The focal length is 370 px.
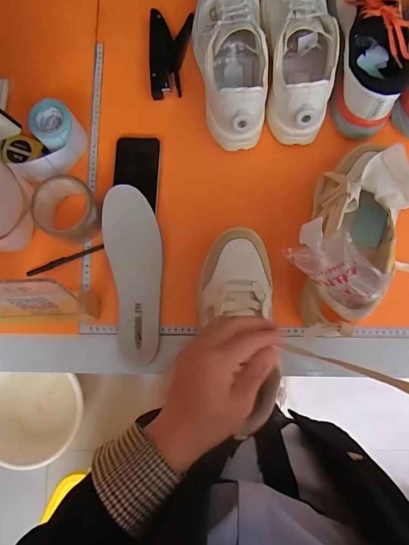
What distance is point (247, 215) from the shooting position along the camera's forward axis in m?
0.590

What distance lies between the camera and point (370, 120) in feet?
1.764

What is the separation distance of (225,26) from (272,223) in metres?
0.285

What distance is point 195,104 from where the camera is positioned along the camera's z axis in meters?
0.603

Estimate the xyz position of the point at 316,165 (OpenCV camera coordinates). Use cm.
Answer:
(17.6, -16.8, 58.0)

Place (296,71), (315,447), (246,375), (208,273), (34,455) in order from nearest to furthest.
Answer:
(246,375) < (315,447) < (208,273) < (296,71) < (34,455)

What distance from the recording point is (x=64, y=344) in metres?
1.212

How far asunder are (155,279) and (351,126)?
378 millimetres

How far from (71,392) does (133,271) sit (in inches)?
35.38

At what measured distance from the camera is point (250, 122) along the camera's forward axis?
51.3 cm

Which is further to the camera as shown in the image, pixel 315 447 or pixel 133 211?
pixel 133 211

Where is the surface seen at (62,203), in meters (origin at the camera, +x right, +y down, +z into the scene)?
(-0.225, -0.110, 0.586)

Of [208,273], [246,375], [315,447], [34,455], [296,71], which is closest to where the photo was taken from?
[246,375]

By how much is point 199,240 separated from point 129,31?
0.372 meters

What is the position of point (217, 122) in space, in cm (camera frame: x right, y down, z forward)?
(1.9, -22.4, 55.1)

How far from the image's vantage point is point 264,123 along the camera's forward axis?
590 mm

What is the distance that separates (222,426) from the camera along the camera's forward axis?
302mm

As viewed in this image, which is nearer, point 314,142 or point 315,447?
point 315,447

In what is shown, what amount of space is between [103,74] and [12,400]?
3.388ft

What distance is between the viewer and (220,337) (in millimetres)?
330

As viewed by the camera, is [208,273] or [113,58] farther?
[113,58]

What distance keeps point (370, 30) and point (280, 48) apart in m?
0.154

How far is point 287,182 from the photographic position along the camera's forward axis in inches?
22.95
